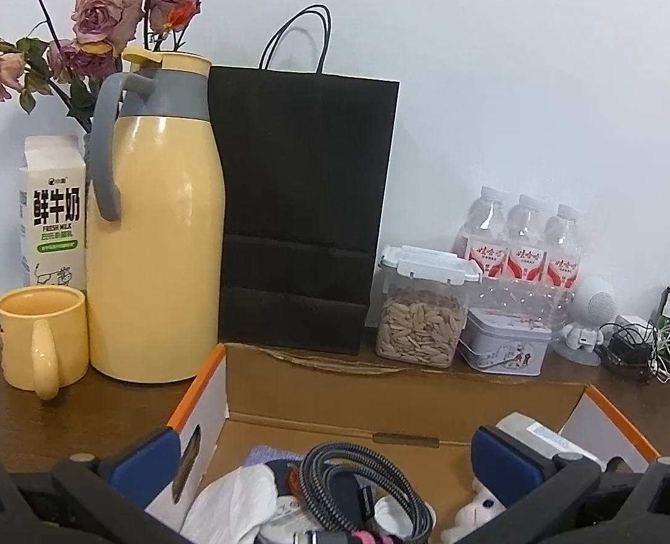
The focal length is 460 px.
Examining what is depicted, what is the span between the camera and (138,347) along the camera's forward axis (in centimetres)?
39.0

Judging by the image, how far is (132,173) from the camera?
0.358 meters

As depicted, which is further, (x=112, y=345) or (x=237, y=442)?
(x=112, y=345)

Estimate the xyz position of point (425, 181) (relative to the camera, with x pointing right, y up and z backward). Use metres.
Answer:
(0.126, 0.128, -0.623)

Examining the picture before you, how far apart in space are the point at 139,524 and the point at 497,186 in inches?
25.38

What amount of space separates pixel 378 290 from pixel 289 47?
35.3 cm

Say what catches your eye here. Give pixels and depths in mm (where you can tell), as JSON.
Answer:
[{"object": "seed jar", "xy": [422, 311], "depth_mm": 523}, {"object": "braided grey cable", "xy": [361, 484]}, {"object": "open cardboard box", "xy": [391, 398], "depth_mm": 360}, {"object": "tin", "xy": [506, 339], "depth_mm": 534}, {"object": "yellow thermos", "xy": [152, 238], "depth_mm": 374}]

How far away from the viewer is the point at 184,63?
371mm

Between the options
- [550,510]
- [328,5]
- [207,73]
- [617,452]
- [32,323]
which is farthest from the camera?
[328,5]

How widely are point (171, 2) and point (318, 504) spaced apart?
450 mm

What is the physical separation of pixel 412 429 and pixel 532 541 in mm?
321

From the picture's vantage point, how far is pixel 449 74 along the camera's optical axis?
0.589 meters

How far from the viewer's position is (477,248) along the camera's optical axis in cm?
60.1

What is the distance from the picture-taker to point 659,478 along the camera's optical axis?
2.78 inches

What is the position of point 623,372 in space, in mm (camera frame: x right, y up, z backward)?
(448, -145, -593)

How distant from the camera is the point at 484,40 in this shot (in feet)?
1.890

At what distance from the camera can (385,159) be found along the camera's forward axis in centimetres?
49.7
